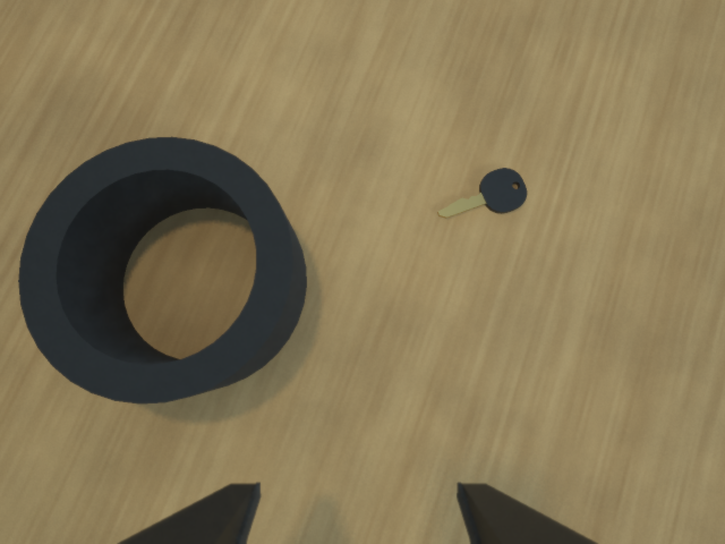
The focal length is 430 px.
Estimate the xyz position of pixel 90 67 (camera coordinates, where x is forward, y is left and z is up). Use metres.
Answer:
(0.232, 0.146, 0.110)

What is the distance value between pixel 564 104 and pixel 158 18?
227 millimetres

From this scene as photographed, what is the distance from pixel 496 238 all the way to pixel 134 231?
178 millimetres

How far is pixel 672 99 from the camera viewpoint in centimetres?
23.3

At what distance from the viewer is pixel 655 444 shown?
0.202 metres

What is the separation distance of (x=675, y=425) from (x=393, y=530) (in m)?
0.141

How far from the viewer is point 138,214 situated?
200mm

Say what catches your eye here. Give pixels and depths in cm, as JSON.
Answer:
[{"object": "key", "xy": [493, 194], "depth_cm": 21.9}]

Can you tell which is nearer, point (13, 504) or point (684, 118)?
point (13, 504)

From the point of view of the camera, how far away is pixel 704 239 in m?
0.220

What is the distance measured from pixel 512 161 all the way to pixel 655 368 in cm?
12.3

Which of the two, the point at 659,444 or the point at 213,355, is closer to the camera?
the point at 213,355

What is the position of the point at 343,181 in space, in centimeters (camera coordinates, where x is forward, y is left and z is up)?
(22.3, 1.0, 4.6)

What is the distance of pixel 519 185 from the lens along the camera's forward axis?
22.1 centimetres

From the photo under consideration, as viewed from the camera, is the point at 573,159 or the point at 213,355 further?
the point at 573,159

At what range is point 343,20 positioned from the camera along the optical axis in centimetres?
23.9

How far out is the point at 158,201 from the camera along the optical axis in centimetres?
19.9

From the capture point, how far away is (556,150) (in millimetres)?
227
